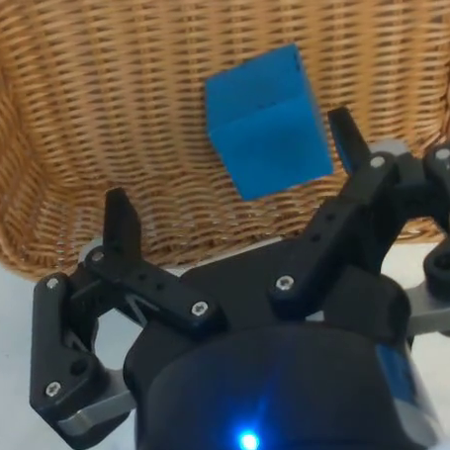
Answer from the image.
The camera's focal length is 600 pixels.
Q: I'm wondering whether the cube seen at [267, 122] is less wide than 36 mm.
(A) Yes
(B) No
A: (B)
